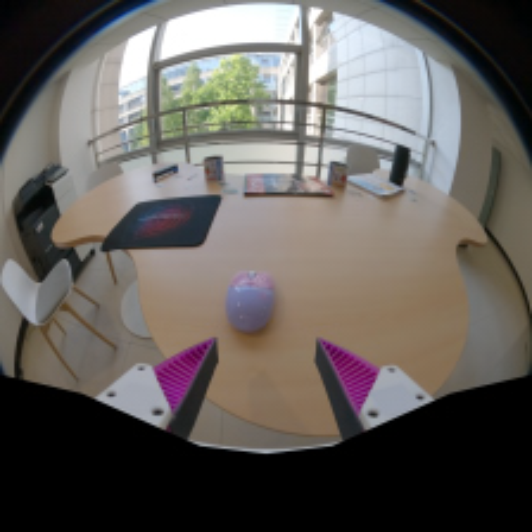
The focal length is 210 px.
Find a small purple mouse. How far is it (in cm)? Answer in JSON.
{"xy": [250, 295], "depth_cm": 25.9}
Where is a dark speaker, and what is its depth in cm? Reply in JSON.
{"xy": [402, 157], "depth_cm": 70.5}
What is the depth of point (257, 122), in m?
1.616
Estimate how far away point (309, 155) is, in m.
1.800
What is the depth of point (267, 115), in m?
1.573
